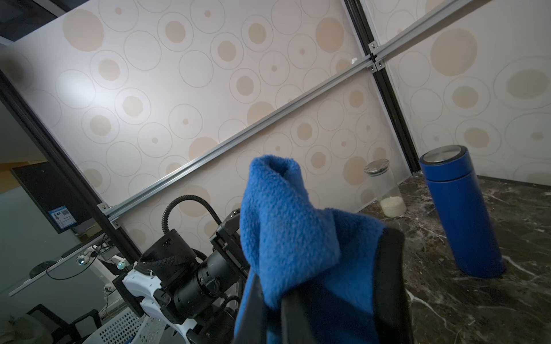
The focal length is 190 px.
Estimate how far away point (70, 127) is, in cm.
57.8
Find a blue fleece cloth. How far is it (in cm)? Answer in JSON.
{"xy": [299, 250], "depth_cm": 7.1}
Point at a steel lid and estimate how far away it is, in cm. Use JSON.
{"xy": [377, 166], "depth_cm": 54.9}
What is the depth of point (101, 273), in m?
1.064
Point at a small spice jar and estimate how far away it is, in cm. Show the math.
Pixel: (389, 196)
Endpoints: (374, 160), (395, 216)
Size in pixels = sqrt((395 - 374)**2 + (216 - 160)**2) = 60 px
Real size ~ 16.6 cm
Distance from the camera = focal length * real size / size in pixels = 190 * 16.6 / 60 = 52.6 cm
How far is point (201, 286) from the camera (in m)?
0.293
